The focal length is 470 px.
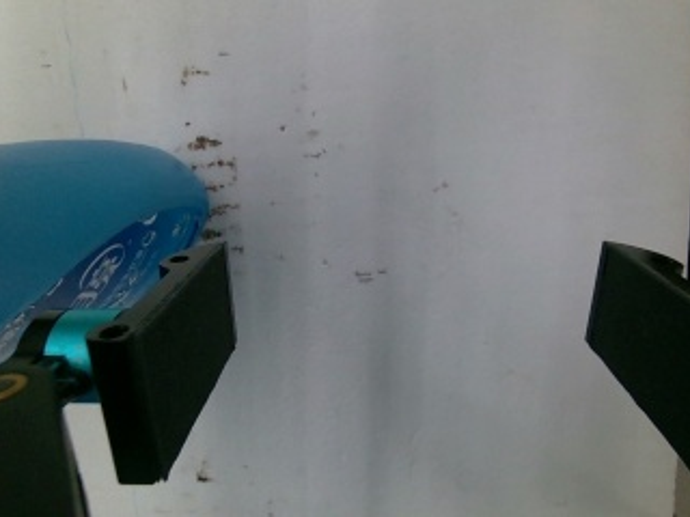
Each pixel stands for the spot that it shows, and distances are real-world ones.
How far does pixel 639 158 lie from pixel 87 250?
23.9 cm

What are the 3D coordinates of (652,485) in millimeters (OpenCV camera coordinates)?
(166, 123, 242)

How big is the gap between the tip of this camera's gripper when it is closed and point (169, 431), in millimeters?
60

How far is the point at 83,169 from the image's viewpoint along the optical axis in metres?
0.159

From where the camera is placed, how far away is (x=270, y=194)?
9.30 inches

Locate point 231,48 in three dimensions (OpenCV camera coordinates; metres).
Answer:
(-0.054, -0.101, 0.227)

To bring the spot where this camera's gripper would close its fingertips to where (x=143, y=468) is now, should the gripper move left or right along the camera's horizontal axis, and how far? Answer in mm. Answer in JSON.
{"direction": "left", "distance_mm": 47}

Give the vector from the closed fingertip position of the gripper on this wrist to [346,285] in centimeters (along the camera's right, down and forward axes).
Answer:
(-1.5, 0.6, 12.7)

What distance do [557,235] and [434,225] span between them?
0.062 meters

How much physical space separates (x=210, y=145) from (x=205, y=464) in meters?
0.172

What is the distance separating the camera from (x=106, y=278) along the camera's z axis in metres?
0.174

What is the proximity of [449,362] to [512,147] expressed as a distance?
0.113 m

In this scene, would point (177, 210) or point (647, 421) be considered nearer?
point (177, 210)

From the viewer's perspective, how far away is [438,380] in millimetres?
243

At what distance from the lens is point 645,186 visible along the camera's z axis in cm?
22.0

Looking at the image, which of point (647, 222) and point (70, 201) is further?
point (647, 222)

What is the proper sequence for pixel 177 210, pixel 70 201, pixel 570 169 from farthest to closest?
pixel 570 169 → pixel 177 210 → pixel 70 201

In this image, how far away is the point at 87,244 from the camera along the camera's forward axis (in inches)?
5.95

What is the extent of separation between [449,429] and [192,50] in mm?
232

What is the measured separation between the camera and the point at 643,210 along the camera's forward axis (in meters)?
0.222

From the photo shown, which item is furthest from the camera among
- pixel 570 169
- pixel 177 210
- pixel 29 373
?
pixel 570 169

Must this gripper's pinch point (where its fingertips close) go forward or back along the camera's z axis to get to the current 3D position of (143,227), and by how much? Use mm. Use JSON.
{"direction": "forward", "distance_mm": 66}

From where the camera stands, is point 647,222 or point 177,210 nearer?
point 177,210

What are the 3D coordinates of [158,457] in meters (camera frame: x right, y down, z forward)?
(-0.029, 0.031, 0.074)

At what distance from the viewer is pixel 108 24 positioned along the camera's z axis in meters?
0.231

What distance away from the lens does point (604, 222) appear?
225 mm

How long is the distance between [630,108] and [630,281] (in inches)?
6.62
